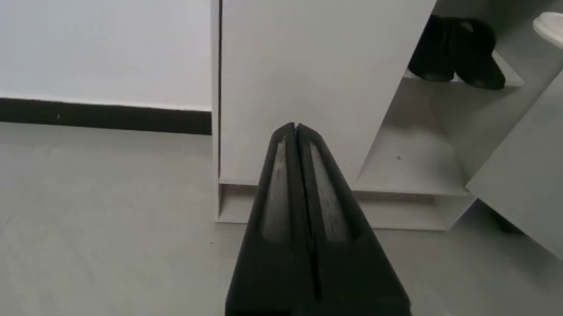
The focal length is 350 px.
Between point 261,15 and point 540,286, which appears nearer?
point 261,15

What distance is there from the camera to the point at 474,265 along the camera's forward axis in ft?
2.34

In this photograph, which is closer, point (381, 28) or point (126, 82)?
point (381, 28)

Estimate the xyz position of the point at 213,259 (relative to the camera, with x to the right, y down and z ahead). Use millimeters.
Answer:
(-126, 186, 637)

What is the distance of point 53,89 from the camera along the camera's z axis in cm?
74.1

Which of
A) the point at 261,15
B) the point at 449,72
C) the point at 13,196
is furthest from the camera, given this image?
the point at 13,196

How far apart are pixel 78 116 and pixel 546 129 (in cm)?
89.9

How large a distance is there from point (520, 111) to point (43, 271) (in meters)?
0.83

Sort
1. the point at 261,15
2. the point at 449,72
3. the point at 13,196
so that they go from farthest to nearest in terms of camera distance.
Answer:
the point at 13,196 > the point at 449,72 > the point at 261,15

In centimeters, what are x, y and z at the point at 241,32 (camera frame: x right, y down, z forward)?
(-4.5, -14.2, 38.5)

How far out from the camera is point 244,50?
0.40m

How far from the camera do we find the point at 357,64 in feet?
1.42

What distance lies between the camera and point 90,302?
55.7cm

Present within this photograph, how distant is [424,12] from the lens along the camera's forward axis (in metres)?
0.39

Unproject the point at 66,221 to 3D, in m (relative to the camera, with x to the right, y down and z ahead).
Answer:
(-0.413, 0.122, 0.648)

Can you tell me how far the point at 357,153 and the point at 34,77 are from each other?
0.69 m

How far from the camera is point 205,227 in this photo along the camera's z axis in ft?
2.22

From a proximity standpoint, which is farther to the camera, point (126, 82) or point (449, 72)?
point (126, 82)

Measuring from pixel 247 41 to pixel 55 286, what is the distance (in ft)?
1.69

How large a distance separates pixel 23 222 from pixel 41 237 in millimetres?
54

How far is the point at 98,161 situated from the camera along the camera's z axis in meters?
0.74

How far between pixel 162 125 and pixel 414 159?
563 mm

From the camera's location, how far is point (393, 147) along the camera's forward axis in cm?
71.1
